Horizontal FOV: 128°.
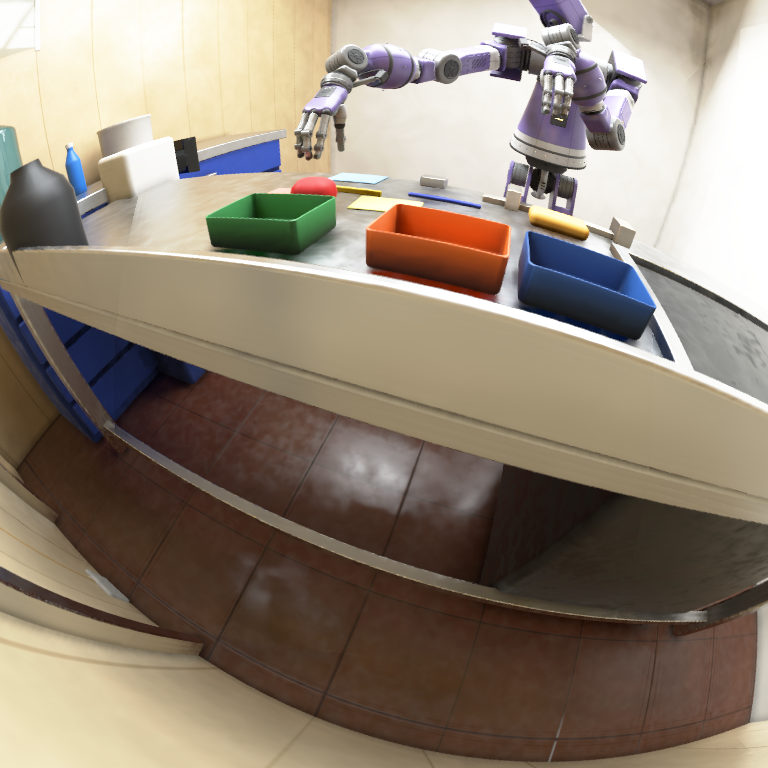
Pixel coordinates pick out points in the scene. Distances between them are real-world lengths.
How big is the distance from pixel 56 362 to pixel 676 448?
1380 millimetres

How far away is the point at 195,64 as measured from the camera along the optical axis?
116.5 centimetres

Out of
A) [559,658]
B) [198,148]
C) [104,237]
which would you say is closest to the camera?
[104,237]

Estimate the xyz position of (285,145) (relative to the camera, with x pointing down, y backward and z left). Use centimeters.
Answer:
(-199.4, -231.2, 82.4)

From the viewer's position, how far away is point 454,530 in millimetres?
1005

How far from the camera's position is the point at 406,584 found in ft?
2.893

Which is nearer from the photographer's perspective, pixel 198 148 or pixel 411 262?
pixel 411 262

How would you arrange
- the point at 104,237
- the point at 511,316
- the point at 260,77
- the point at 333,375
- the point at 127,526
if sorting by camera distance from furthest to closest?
the point at 260,77 → the point at 127,526 → the point at 104,237 → the point at 333,375 → the point at 511,316

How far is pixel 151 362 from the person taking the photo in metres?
1.331

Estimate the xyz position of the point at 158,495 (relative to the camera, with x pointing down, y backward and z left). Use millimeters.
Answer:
(402, -1009, 812)

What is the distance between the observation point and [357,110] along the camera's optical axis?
102.27 inches

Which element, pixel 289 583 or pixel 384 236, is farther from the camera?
pixel 289 583

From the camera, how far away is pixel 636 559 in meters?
0.419

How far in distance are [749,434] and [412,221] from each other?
45.5 cm

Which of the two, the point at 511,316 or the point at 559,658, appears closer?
the point at 511,316

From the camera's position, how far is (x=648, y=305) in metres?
0.286

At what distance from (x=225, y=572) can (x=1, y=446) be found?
4.369 feet

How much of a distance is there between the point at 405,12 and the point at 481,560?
390.8cm

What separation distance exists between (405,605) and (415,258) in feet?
2.969

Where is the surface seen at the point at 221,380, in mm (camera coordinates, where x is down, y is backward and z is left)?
(-16, -1413, 723)

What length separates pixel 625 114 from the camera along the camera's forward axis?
0.558 m

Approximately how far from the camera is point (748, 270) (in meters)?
1.136

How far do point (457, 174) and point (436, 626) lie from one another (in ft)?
11.107
